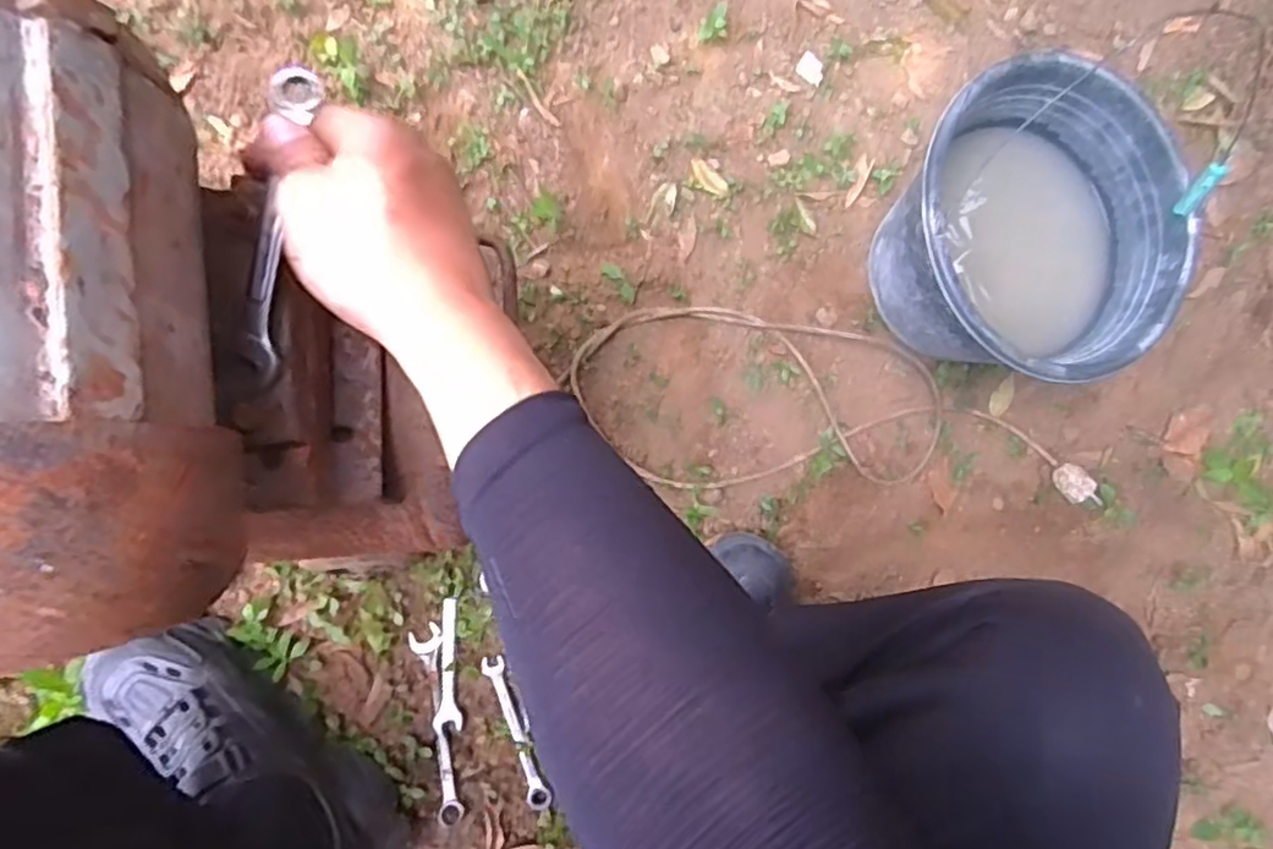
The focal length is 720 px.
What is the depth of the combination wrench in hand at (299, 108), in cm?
33.0
